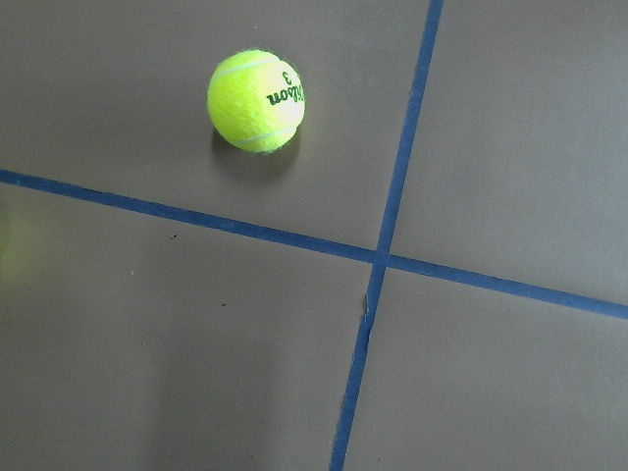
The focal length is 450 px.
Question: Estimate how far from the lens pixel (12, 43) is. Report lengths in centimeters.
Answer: 36.2 cm.

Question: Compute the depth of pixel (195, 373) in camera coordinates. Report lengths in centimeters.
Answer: 34.6 cm.

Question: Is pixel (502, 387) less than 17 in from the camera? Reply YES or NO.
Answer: YES.

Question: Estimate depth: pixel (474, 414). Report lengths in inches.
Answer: 13.4 in.

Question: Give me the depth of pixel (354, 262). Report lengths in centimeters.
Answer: 34.8 cm.

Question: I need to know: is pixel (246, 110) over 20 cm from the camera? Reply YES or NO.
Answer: YES.

